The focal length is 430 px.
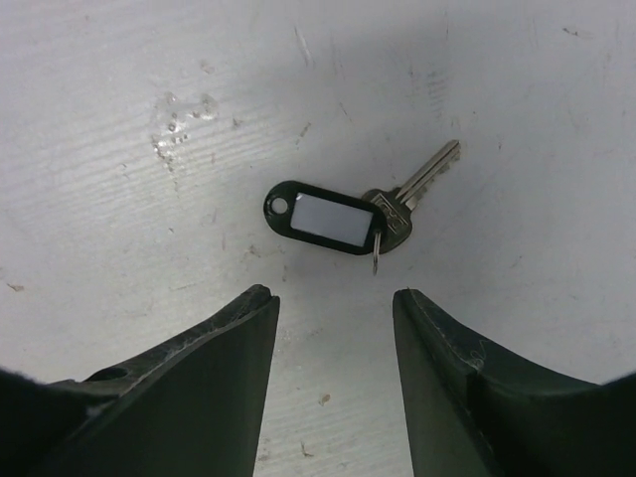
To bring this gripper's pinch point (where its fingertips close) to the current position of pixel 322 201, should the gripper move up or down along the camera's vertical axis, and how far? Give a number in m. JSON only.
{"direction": "up", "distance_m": 0.032}

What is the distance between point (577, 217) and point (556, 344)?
5.9cm

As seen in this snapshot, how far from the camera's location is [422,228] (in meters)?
0.172

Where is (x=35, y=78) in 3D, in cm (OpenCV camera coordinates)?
(-9.7, -5.5, 15.3)

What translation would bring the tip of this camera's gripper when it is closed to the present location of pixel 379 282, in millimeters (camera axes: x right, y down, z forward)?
(20, 0, 28)

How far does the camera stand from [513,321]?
0.605ft

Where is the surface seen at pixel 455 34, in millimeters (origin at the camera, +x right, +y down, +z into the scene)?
(50, -74, 153)

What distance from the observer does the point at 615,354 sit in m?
0.191

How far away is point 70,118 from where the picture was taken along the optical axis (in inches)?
6.17

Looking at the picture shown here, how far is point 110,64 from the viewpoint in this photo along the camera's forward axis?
0.152 meters

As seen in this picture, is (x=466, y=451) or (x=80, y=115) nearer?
(x=466, y=451)

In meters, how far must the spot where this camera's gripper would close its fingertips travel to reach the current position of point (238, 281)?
0.045

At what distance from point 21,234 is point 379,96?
14.3 cm

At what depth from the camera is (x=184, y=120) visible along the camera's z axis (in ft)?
0.519

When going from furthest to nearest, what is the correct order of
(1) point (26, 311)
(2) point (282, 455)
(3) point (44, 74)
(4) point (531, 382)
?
(2) point (282, 455)
(1) point (26, 311)
(3) point (44, 74)
(4) point (531, 382)

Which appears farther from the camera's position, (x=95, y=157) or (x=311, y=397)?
(x=311, y=397)

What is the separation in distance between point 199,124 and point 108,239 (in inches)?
2.23

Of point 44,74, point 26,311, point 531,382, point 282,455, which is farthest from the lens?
point 282,455

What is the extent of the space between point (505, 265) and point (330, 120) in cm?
9.4

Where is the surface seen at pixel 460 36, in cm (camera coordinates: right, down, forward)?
(5.2, -7.3, 15.3)

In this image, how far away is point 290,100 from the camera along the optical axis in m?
0.157

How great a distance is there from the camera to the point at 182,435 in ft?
0.213

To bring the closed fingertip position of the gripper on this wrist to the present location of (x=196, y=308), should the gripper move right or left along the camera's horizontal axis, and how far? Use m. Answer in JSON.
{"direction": "left", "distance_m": 0.054}

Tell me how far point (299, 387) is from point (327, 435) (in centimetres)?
2.9

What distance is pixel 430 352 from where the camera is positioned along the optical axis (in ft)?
0.288

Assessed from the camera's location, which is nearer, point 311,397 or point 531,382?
point 531,382
